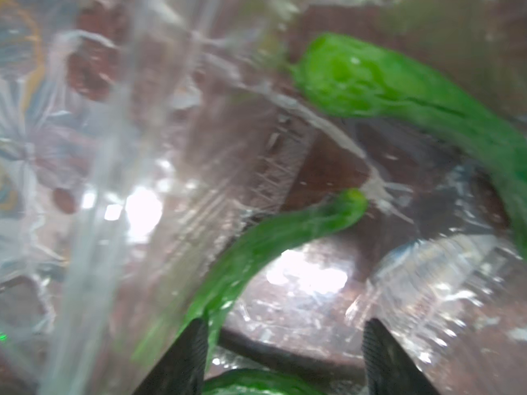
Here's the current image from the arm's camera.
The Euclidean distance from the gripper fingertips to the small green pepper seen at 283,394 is 50 millimetres.
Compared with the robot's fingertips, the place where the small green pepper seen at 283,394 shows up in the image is lower.
